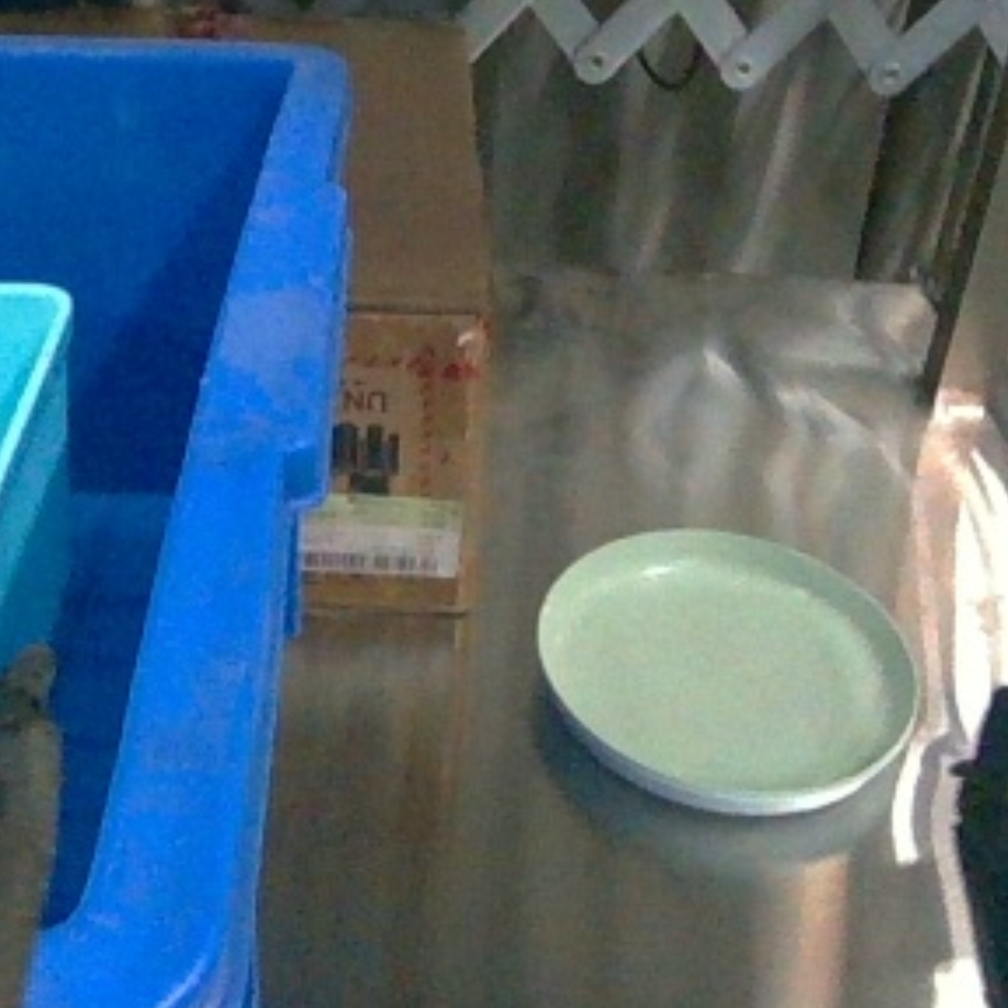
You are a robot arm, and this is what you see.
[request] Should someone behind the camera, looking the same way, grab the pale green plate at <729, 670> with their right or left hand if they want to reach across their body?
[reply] Left.
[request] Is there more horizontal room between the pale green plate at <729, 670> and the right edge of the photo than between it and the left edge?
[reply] No.
